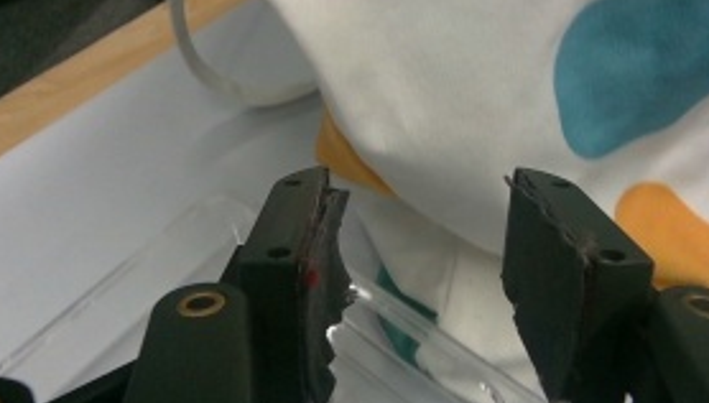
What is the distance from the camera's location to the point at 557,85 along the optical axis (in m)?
0.159

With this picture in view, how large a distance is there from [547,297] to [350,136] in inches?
3.26

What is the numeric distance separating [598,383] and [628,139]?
0.414 ft

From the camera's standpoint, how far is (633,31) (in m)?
0.157

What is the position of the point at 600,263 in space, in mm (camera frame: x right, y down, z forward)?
(33, 8, 73)

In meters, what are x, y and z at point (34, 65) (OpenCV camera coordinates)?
(-0.799, -0.342, 1.397)

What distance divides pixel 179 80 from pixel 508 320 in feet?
0.864

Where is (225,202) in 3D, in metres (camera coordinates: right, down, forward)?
(-0.069, 0.001, 0.300)

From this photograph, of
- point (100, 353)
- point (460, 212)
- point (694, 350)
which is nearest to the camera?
point (694, 350)

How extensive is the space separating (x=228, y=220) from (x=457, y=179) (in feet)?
0.528

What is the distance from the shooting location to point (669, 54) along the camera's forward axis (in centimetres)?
16.3

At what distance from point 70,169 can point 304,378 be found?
0.289 meters

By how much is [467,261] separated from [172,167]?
0.602 ft

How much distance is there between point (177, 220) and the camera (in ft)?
0.962

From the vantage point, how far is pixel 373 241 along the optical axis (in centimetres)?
26.1

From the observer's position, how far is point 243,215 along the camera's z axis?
0.293 meters

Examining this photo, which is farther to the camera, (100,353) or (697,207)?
(100,353)

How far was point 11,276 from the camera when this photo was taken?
27.7 cm

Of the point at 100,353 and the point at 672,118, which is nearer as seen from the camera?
the point at 672,118

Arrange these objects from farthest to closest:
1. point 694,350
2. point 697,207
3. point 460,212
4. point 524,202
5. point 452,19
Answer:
point 697,207 > point 460,212 > point 452,19 > point 524,202 > point 694,350

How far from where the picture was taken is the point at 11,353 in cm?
25.2

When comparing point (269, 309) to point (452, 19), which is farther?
point (452, 19)

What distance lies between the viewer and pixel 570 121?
0.166m
